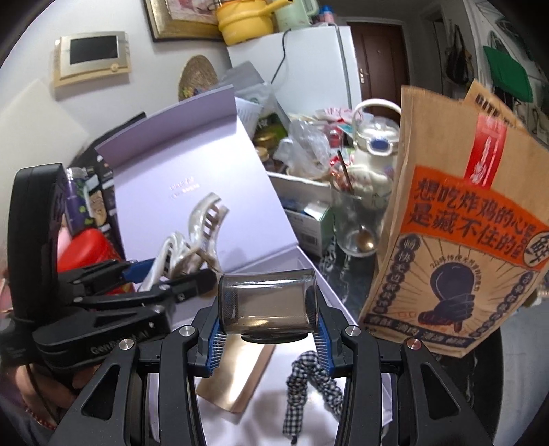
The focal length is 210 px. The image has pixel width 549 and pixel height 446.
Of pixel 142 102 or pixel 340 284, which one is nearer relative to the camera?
pixel 340 284

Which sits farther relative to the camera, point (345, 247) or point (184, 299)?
point (345, 247)

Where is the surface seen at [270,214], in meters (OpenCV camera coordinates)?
(0.000, -0.024, 0.262)

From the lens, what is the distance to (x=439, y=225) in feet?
0.31

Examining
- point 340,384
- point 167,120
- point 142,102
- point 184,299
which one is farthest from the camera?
point 142,102

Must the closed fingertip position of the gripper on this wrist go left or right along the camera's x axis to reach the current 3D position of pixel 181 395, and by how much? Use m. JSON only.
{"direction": "left", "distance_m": 0.027}

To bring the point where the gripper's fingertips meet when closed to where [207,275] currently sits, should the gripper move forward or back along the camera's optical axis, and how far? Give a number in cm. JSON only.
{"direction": "forward", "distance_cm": 2.6}

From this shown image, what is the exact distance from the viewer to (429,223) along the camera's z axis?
0.10 metres

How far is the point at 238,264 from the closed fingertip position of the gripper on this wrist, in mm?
125

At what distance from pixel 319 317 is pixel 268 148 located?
0.39 m

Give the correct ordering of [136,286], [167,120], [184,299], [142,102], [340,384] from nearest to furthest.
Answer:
1. [184,299]
2. [340,384]
3. [136,286]
4. [167,120]
5. [142,102]

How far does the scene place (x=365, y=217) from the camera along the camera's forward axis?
0.995 ft

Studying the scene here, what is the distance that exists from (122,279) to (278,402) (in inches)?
7.69

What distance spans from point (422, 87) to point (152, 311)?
3566 mm

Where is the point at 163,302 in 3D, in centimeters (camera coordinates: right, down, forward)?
(-6.4, 4.0, 11.0)

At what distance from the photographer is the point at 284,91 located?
702 millimetres

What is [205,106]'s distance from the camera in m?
0.26

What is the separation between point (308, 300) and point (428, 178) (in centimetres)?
8.6

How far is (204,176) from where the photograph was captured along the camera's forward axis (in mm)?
265

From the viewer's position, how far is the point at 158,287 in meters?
0.12

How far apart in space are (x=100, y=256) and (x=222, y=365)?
0.683 ft

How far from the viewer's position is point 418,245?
0.367 feet

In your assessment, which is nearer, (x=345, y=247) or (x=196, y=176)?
(x=196, y=176)

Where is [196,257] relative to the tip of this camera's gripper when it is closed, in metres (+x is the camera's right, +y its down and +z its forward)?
(-0.059, -0.018, 0.031)

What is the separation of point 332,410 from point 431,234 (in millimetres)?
185

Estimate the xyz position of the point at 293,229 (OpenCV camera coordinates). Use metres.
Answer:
(0.034, -0.007, 0.308)

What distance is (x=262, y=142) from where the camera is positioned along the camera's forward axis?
41.5 cm
